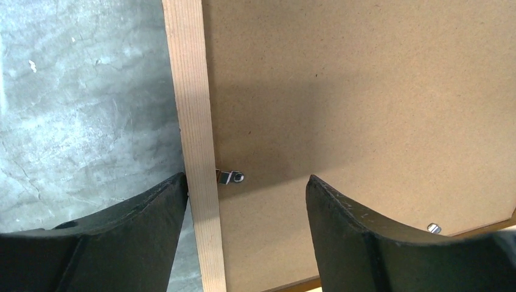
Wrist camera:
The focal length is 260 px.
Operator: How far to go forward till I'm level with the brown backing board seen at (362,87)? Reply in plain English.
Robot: The gripper's remaining advance to be level with the brown backing board seen at (362,87) is 48 mm.
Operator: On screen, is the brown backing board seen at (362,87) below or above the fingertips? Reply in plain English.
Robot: The brown backing board seen at (362,87) appears above the fingertips in the picture.
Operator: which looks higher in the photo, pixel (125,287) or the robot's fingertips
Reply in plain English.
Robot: In the photo, the robot's fingertips appear higher than pixel (125,287).
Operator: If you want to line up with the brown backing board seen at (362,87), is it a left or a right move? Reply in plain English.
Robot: To reach the brown backing board seen at (362,87), the hand has to go right.
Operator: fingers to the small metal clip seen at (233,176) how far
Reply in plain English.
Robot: Measured at the fingertips, my distance to the small metal clip seen at (233,176) is 10 mm.
